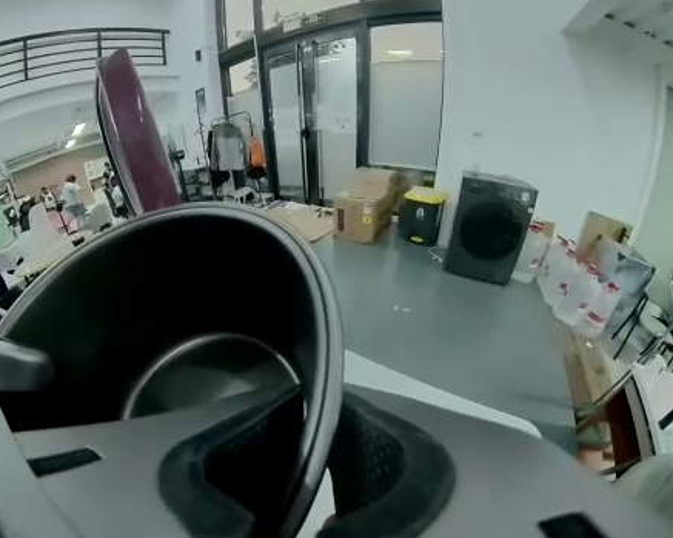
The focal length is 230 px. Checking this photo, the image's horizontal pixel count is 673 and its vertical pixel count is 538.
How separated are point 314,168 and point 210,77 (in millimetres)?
2449

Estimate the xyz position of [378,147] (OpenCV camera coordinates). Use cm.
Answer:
(54.6, -153.6, 275.2)

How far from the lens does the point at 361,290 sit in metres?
1.830

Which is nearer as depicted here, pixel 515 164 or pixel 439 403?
pixel 439 403

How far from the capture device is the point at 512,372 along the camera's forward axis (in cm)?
115.2

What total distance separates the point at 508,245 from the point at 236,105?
4.297 meters

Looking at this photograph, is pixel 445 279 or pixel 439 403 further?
pixel 445 279

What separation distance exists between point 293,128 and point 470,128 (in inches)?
91.79

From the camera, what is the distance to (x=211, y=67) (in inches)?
110.07

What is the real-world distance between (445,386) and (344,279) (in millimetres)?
1113

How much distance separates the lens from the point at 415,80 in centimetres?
216.3

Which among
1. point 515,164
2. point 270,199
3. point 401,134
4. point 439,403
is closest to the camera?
point 439,403

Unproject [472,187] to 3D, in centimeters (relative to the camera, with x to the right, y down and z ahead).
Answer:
(105.2, -62.2, 163.2)

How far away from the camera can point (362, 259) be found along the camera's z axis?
2222 mm

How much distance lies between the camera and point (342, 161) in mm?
3024

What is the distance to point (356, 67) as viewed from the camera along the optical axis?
90.30 inches

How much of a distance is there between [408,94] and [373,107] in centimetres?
45.2

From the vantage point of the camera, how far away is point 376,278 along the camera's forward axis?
1.972 m

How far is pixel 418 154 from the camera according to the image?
258.6 cm

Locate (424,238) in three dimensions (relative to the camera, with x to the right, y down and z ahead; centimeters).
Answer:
(93.5, -32.5, 241.4)

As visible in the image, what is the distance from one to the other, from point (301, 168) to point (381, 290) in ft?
7.914

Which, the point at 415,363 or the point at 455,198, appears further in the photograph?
the point at 455,198

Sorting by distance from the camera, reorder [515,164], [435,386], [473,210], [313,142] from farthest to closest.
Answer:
[313,142], [515,164], [473,210], [435,386]
